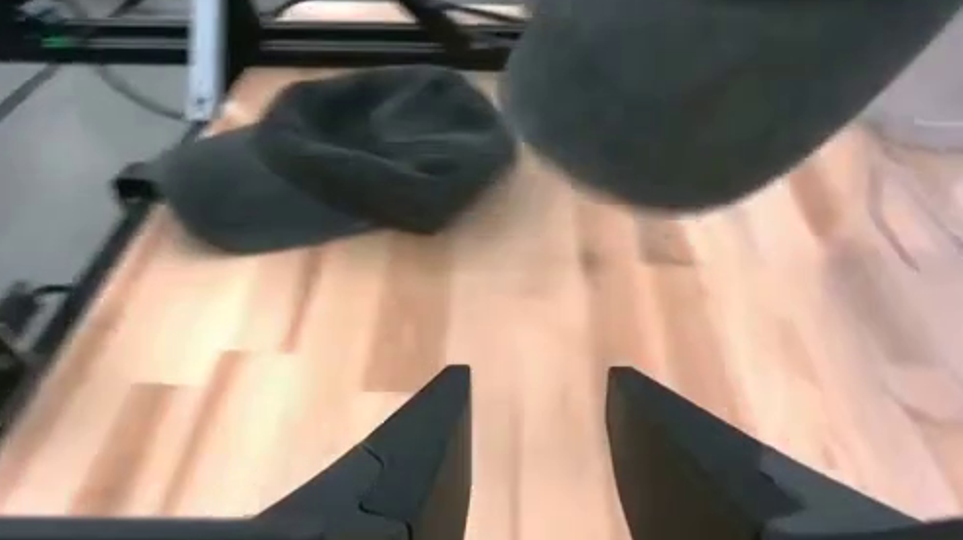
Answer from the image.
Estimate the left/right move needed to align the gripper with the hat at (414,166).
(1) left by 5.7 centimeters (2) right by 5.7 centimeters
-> 1
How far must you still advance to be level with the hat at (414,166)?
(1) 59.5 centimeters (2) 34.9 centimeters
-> 2
